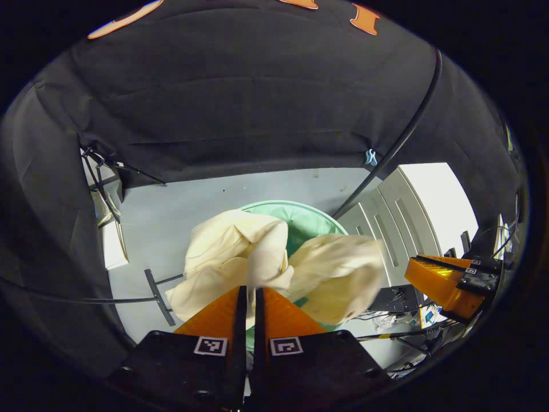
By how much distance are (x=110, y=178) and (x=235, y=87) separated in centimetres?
81.2

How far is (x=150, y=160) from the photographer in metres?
0.717

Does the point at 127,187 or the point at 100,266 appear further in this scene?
the point at 127,187

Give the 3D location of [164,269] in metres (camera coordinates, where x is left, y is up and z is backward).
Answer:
(0.504, -0.339, -0.693)

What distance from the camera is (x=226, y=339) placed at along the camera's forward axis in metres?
0.064

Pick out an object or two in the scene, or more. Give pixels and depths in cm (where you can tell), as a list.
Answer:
- metal stand (99, 183): 57.4 cm
- cream garment (240, 252)
- round green laundry hamper (305, 221)

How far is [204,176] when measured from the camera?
98.1 centimetres

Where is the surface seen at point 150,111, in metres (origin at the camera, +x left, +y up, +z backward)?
(0.449, 0.410, -0.483)

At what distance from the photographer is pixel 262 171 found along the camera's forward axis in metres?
1.068

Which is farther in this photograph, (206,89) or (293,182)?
(293,182)

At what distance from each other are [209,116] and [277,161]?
1.615ft

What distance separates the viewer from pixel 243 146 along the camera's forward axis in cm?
83.0

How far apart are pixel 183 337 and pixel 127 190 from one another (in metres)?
1.187

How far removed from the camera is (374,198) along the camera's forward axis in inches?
21.98

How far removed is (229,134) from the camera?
73.5 cm

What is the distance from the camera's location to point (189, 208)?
0.899 metres

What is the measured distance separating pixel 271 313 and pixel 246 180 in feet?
3.331
